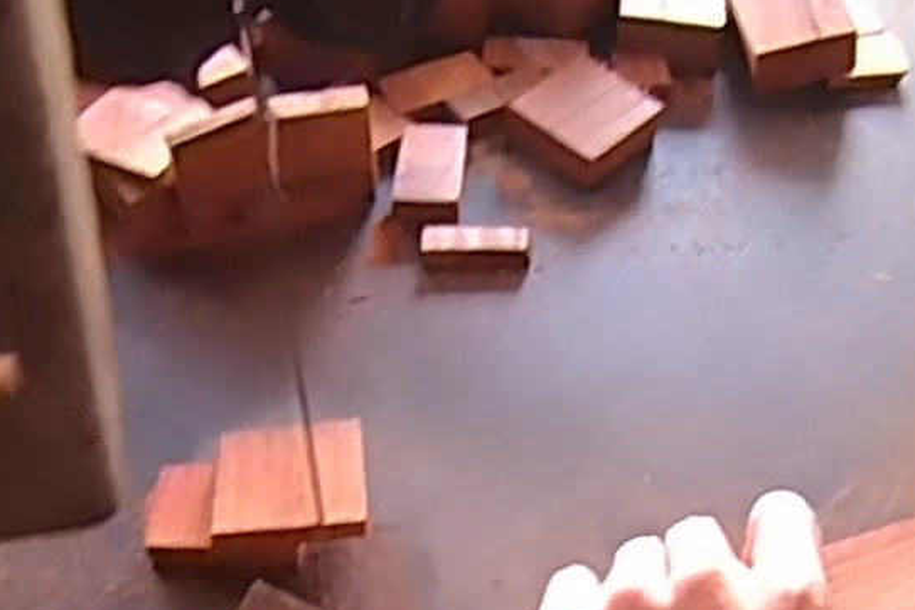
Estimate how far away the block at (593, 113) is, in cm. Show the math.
Edge pixels: (528, 88), (634, 159)
Actual size ~ 6.2 cm
Size in the image = sqrt((634 - 528)**2 + (159 - 88)**2) = 128 px
Focal length ~ 1250 px
Depth = focal length * actual size / size in the image = 1250 * 6.2 / 128 = 60.5 cm
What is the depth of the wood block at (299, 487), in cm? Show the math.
Edge pixels: (213, 482), (367, 482)
Actual size ~ 5.4 cm
Size in the image = 367 - 213 = 154 px
Depth = focal length * actual size / size in the image = 1250 * 5.4 / 154 = 43.8 cm
